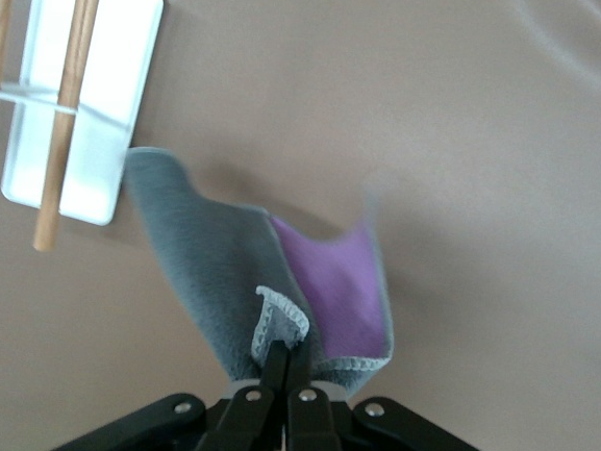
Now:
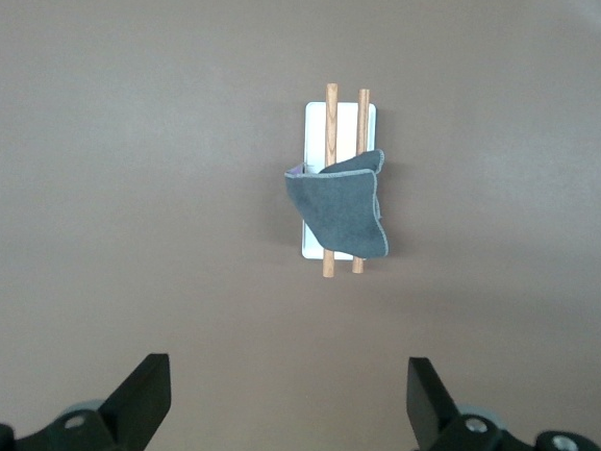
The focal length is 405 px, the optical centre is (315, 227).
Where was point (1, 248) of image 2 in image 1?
out of view
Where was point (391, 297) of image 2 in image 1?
[134, 283]
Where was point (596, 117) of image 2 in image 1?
[464, 124]
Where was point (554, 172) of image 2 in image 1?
[393, 179]
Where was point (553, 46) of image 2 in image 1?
[444, 6]
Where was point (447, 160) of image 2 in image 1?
[256, 119]
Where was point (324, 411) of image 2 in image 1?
[9, 409]
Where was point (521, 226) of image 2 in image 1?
[331, 236]
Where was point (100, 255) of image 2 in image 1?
out of view
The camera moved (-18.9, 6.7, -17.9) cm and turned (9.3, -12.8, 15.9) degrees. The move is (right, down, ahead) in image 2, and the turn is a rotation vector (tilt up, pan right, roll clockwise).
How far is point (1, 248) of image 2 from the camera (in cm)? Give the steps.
Same point in image 1: out of view, so can't triangulate
Depth by eye ≈ 64.9 cm
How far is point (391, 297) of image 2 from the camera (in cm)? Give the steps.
Same point in image 1: (134, 283)
Lens distortion: small
Corrected for the turn = (134, 283) rotated by (-9.3, 12.8, -15.9) degrees = (258, 380)
Disparity in x = 258 − 391 = -133 px
Pixels from centre = 258 − 315 = -57 px
Depth = (focal length × move right − pixels from centre × move ahead) ÷ disparity = (405 × (-18.9) − (-57) × (-17.9)) ÷ (-133) = (-7654.5 − 1020.3) ÷ (-133) = -8674.8 ÷ (-133) = 65.2 cm
